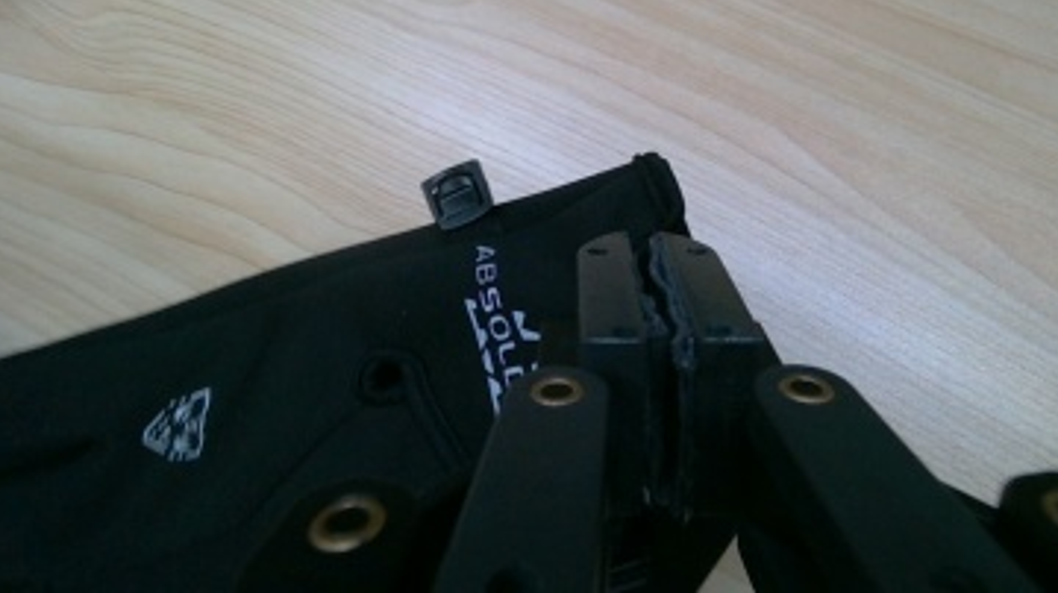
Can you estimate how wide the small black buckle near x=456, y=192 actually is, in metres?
Approx. 0.020 metres
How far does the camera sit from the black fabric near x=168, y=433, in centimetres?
Approx. 18.9 centimetres
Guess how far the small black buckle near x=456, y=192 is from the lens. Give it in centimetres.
Approx. 20.9 centimetres
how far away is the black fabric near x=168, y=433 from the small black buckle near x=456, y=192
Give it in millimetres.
Approx. 112 millimetres
